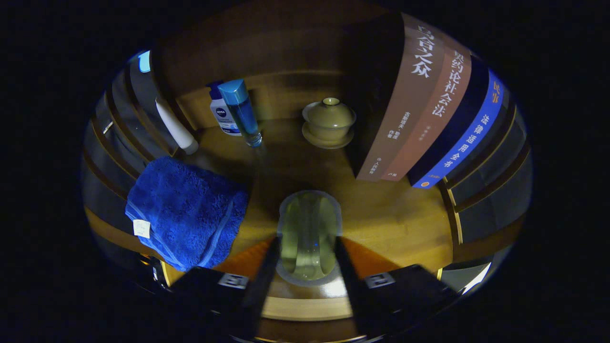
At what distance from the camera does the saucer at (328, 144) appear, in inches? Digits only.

9.5

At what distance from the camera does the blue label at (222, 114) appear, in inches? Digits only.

9.0

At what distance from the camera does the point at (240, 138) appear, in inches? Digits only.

11.3

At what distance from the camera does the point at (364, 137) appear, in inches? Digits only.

7.1

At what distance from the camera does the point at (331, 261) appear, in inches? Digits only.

5.2

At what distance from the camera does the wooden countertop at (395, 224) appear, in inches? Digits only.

7.2

